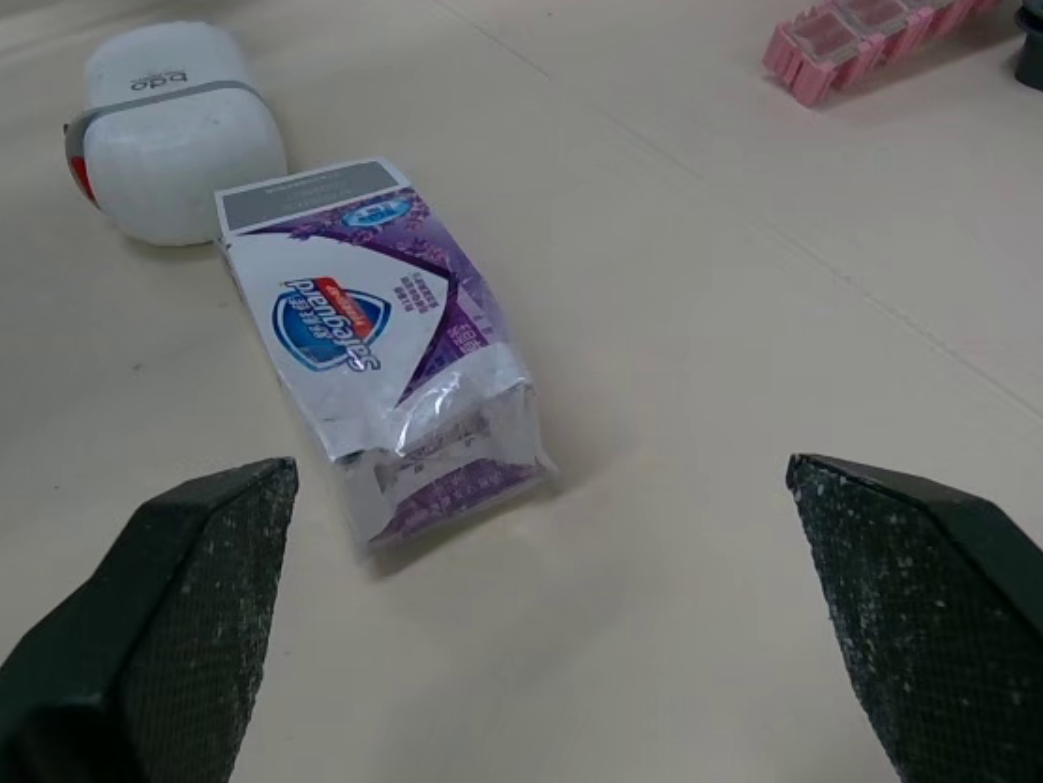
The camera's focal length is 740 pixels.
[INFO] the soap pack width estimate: 6 cm
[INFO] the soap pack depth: 18 cm
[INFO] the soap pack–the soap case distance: 12 cm
